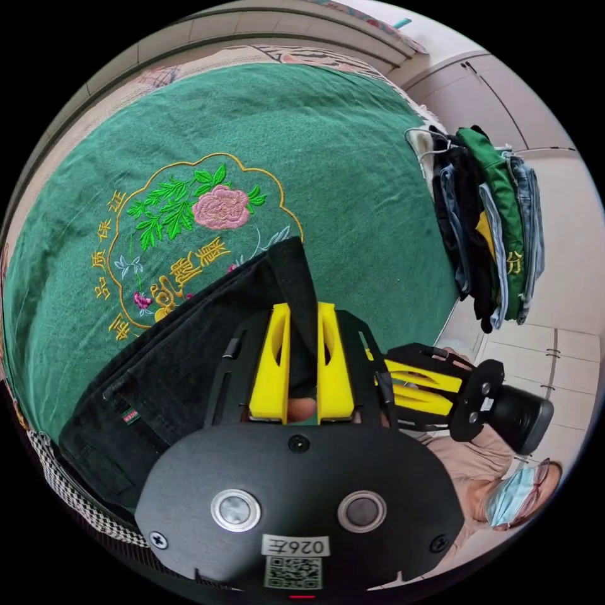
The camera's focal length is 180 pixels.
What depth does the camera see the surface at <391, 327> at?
Maybe 310 mm.

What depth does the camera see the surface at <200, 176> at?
Maybe 168 mm.

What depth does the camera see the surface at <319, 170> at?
Maybe 226 mm.

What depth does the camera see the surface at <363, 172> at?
Maybe 256 mm.

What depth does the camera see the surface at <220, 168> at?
Maybe 176 mm.

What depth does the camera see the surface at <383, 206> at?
Maybe 280 mm.

